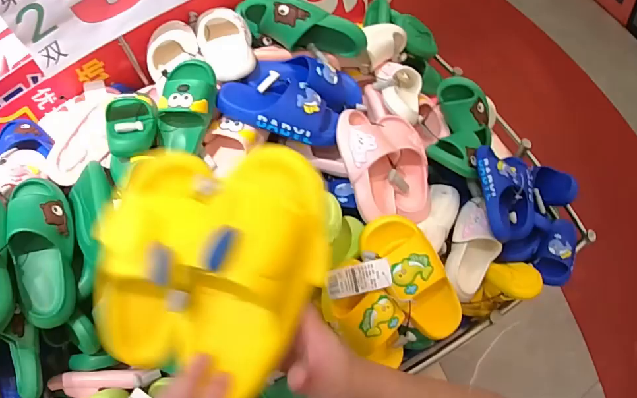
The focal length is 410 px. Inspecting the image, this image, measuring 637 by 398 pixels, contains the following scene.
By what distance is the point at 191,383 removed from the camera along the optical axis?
0.299 m

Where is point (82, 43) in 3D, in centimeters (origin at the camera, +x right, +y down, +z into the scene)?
(-37.9, -27.4, 55.9)

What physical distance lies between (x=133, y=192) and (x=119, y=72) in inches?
20.23

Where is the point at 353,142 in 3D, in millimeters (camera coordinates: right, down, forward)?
(55, -85, 607)

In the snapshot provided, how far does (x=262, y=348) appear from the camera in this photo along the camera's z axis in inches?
12.29

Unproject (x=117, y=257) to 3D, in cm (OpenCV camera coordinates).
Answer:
(-19.2, 5.7, 35.3)

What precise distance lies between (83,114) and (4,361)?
46.0 cm

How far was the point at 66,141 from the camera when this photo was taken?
0.595m

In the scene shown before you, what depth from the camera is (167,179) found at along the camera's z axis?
14.88 inches

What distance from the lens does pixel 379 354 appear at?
60.5 centimetres

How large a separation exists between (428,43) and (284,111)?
1.660 ft

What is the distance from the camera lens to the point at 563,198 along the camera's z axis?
28.69 inches

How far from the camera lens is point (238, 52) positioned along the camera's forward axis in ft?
2.186

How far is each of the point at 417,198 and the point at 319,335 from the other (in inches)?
15.87

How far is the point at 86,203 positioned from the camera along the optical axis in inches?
20.32

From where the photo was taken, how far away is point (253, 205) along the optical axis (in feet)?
1.014

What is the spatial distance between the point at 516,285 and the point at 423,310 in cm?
19.5
